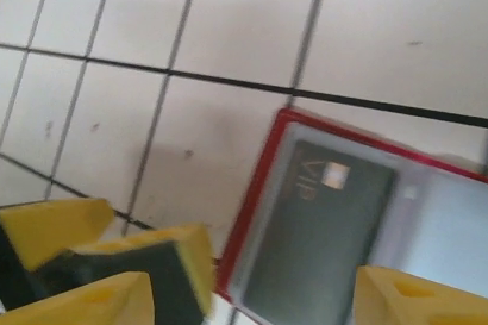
Relative to my fingers, the card holder at (420, 235) is on my right.
In camera coordinates, the card holder at (420, 235) has a depth of 20 centimeters.
